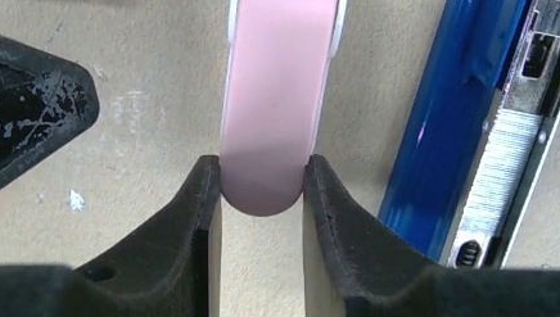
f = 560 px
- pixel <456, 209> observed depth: 0.149 m
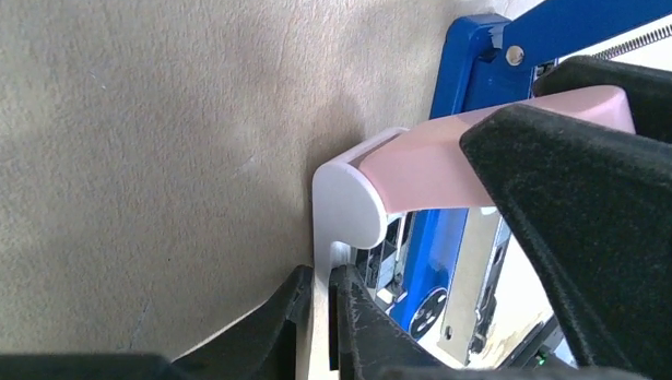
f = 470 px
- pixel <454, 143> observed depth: 0.098 m
